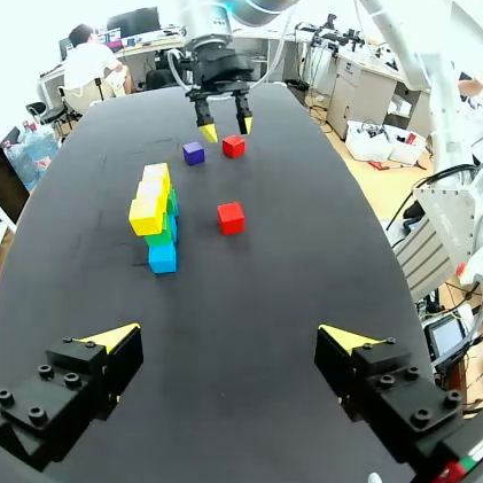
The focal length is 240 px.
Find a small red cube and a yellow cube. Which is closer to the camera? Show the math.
Small red cube: at (231, 212), depth ≈ 32.9 cm
Yellow cube: at (146, 217), depth ≈ 25.0 cm
Compare the depths: 25.0 < 32.9
Closer: yellow cube
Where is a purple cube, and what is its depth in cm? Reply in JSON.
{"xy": [192, 149], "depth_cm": 41.3}
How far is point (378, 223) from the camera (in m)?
0.358
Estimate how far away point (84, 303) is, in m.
0.282
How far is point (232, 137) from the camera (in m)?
0.435
